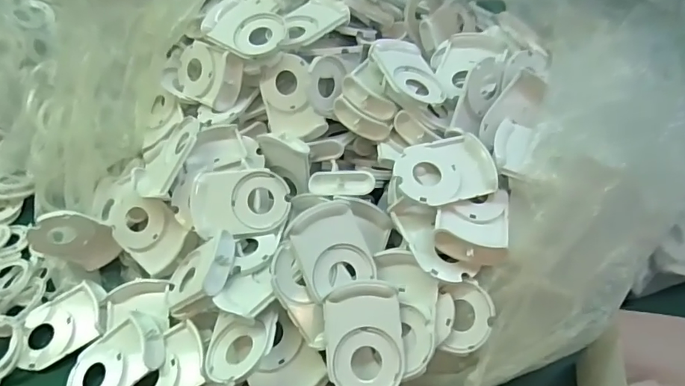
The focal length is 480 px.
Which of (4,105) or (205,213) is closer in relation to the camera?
(205,213)

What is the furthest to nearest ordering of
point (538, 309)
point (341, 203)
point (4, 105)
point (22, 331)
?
point (4, 105)
point (22, 331)
point (341, 203)
point (538, 309)

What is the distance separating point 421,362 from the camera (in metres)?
0.36

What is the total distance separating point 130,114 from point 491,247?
1.317 feet

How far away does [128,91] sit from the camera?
1.744 feet

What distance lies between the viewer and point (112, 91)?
56.2 cm

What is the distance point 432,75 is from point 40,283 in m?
0.42

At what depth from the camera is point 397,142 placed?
0.44 m

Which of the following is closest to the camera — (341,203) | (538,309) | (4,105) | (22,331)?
(538,309)

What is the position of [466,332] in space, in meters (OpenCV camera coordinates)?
(0.094, 0.104, 0.364)

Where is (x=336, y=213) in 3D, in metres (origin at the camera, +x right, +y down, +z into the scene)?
(-0.005, 0.016, 0.382)

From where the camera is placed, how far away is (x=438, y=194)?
371mm

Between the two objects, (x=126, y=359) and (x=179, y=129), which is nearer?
(x=126, y=359)

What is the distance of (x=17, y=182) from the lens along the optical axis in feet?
1.78

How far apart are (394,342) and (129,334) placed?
22.4 cm

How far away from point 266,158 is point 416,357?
0.23m

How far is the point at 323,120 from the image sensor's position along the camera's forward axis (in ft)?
1.46

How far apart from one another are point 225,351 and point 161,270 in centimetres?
11.8

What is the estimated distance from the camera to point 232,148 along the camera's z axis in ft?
1.49

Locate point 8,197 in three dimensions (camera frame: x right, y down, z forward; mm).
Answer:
(-378, 5, 545)

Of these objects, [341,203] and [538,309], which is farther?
[341,203]

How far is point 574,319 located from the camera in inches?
12.74

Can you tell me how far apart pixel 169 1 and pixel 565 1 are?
0.42 meters
